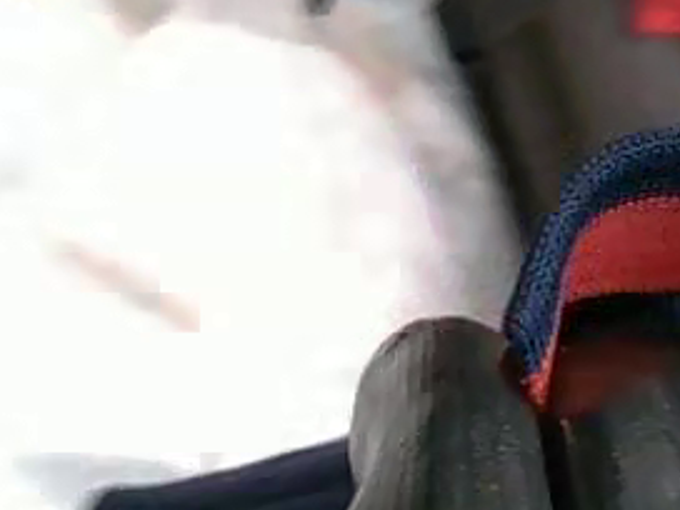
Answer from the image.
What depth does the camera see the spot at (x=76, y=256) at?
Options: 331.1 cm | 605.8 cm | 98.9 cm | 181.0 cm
98.9 cm
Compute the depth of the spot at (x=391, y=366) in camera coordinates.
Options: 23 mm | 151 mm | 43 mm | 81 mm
81 mm
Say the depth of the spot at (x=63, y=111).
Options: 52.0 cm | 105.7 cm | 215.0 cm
105.7 cm
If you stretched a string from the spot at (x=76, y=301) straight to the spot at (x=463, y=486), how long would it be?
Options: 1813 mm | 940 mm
940 mm
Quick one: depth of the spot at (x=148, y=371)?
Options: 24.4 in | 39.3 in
39.3 in
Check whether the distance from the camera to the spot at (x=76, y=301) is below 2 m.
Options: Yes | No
Yes
